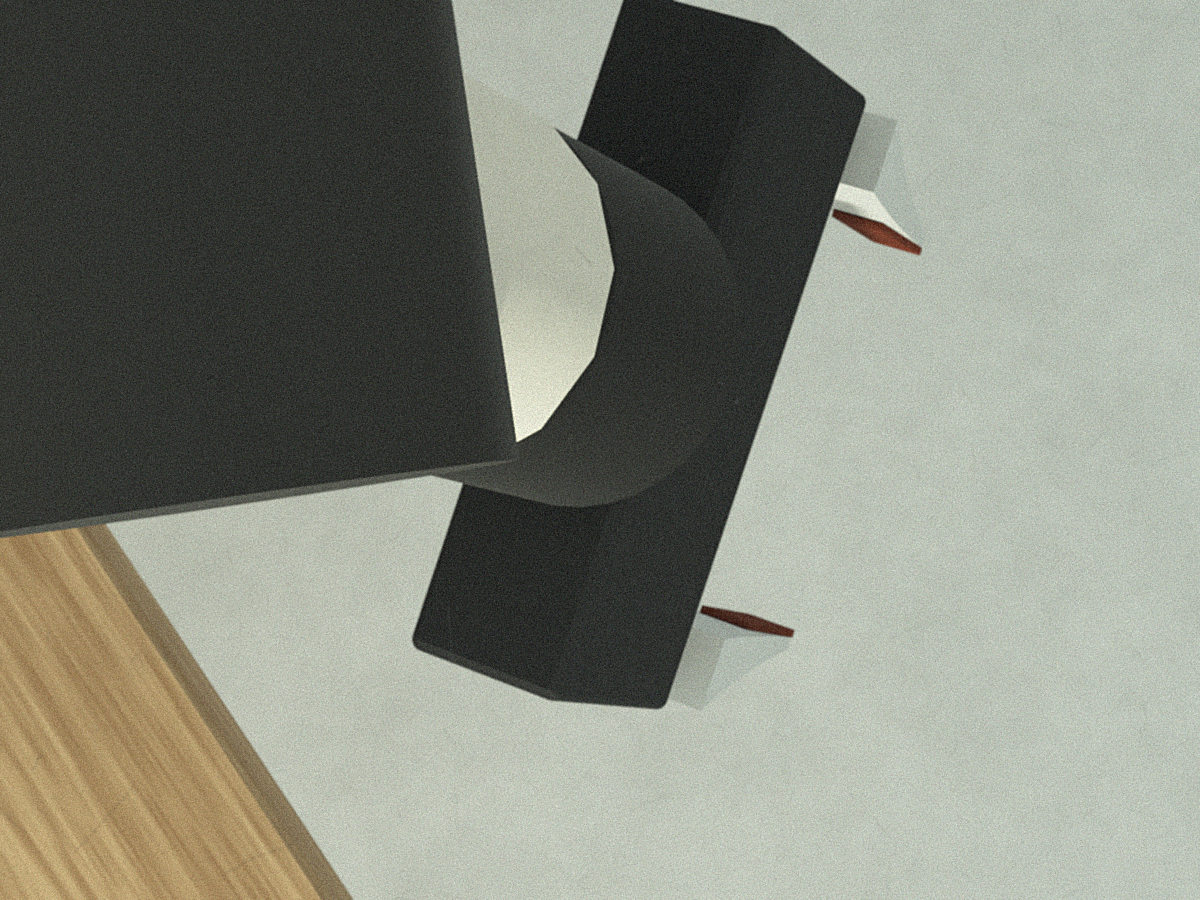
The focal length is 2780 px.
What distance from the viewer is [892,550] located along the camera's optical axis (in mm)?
1485

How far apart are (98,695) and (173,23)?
0.380m

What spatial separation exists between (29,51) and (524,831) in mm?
1217

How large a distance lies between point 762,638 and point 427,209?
235 millimetres

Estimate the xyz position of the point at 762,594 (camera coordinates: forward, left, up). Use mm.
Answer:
(1485, -87, -77)

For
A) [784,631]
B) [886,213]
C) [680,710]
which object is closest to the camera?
[886,213]

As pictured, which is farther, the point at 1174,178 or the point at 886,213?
the point at 1174,178

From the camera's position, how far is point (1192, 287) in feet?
4.879

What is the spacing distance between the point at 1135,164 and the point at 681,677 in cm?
105.5

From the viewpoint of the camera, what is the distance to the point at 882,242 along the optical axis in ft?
1.811

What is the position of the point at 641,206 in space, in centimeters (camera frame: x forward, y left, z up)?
(40.1, -0.6, 3.5)

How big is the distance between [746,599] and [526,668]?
1.050 metres

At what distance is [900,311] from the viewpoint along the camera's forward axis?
4.878 feet

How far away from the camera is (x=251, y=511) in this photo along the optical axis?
1485 millimetres

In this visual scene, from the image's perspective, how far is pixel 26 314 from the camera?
29.3 centimetres

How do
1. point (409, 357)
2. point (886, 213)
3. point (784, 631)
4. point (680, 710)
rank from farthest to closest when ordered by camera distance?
point (680, 710) > point (784, 631) > point (886, 213) > point (409, 357)

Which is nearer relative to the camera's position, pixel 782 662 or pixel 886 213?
pixel 886 213

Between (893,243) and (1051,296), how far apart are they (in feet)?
3.147

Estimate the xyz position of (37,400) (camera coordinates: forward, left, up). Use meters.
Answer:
(0.293, 0.059, 0.005)

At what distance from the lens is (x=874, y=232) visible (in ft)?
1.762

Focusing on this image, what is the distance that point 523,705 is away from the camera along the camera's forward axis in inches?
58.42

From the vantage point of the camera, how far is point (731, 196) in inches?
17.27
